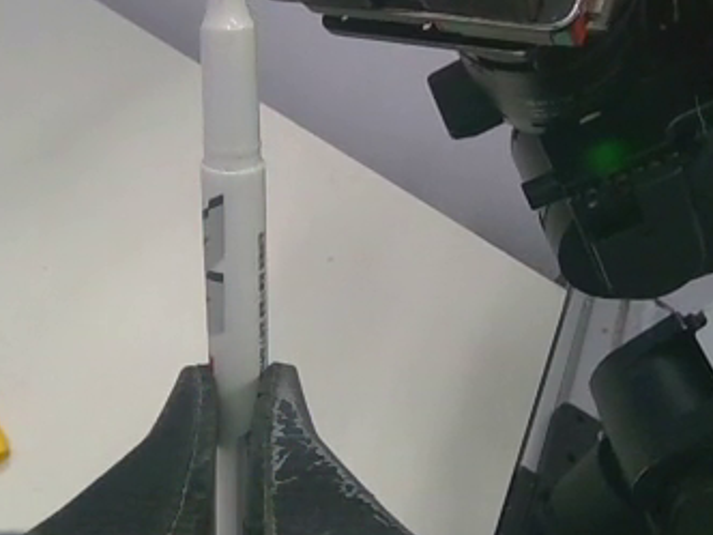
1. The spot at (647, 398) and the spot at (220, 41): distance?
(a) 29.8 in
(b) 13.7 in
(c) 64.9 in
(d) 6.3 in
(b)
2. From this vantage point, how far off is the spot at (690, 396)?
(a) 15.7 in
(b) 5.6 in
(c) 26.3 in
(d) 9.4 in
(a)
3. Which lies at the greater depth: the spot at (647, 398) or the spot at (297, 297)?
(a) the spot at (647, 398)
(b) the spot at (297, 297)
(b)
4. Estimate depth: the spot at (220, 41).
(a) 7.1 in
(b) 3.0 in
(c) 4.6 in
(c)
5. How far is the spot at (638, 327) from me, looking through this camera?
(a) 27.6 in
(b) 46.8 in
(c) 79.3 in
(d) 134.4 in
(a)
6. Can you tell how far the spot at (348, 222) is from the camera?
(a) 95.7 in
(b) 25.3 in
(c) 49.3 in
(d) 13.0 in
(b)
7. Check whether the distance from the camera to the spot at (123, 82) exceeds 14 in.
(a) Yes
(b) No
(a)
